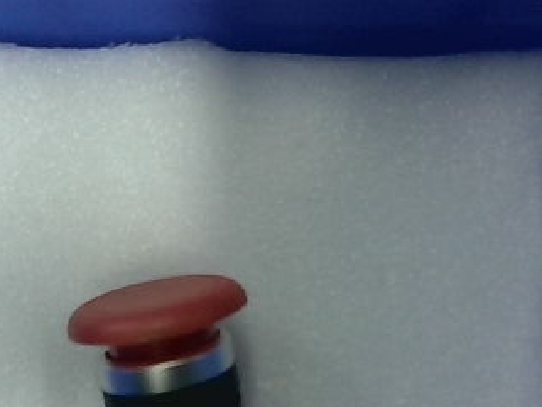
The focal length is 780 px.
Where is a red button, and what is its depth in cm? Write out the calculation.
Position in the image: (162, 320)
Opposite edges: (71, 338), (243, 304)
Apparent span = √((243 - 71)² + (338 - 304)²) = 175 px
Real span ≈ 3.6 cm
Distance = focal length × real span / apparent span = 780 × 3.6 / 175 = 16.0 cm
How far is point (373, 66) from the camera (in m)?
0.182
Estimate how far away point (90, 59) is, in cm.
18.4
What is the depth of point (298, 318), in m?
0.186
